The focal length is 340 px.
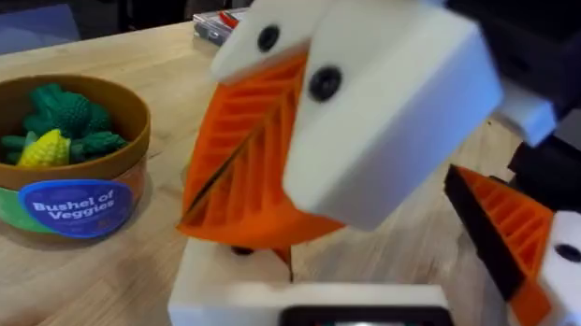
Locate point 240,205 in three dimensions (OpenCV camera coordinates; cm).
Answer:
(-1.8, 1.5, 12.5)

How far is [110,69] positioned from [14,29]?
3.501 feet

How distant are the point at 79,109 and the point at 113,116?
45 mm

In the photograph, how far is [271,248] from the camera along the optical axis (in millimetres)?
121

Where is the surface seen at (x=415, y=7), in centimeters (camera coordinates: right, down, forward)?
(3.3, -4.1, 9.0)

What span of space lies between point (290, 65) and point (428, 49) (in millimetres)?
57

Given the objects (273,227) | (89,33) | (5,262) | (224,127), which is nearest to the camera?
(273,227)

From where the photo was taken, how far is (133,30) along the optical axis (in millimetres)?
2472

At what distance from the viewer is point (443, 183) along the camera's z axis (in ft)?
1.673

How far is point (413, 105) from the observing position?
0.282 feet

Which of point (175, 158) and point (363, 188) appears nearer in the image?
point (363, 188)

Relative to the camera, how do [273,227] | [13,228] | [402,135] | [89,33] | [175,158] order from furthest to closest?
[89,33] → [175,158] → [13,228] → [273,227] → [402,135]

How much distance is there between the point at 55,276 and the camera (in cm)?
27.0

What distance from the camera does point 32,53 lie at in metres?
0.524

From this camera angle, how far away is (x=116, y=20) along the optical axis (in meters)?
2.719

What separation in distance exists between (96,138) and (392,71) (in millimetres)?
250

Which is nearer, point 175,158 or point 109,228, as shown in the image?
point 109,228

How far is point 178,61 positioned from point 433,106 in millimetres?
610

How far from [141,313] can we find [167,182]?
0.151m

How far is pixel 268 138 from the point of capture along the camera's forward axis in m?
0.127

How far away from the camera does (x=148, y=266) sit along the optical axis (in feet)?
0.972

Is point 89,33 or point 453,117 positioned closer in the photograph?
point 453,117

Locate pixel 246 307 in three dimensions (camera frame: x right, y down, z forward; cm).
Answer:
(-1.3, 4.4, 10.3)
